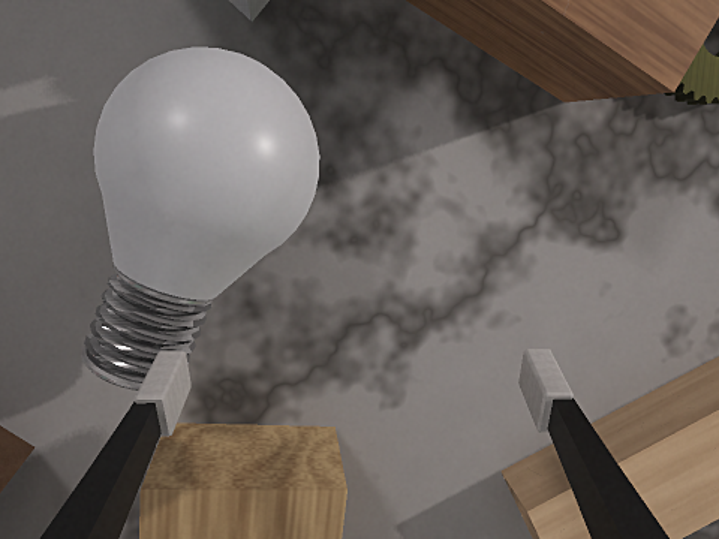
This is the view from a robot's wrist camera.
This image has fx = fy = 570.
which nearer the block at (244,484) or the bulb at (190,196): The bulb.
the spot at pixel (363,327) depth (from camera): 7.2 inches.
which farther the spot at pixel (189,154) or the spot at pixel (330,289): The spot at pixel (330,289).
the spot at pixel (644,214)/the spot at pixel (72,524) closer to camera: The spot at pixel (72,524).
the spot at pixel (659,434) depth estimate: 7.3 inches.
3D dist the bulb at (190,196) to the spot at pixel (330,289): 2.8 inches.
